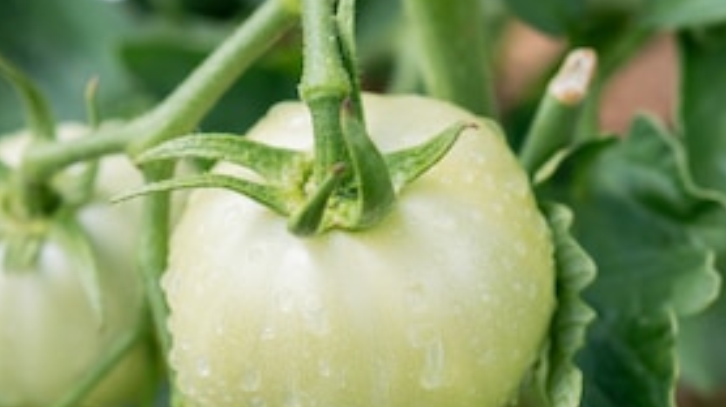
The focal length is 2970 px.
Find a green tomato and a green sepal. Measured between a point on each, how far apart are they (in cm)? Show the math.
Green tomato: at (364, 303), depth: about 46.0 cm
Green sepal: at (215, 183), depth: about 45.0 cm
Gap across the image: about 2.8 cm
Depth gap = 46.0 - 45.0 = 1.0 cm
Distance = sqrt(gap across the image^2 + depth gap^2) = sqrt(2.8^2 + 1.0^2) = 3.0 cm
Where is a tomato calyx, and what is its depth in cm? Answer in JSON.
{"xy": [14, 186], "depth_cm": 52.1}
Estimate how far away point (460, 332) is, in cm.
46.7
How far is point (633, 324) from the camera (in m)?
0.526
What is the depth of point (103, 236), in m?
0.526
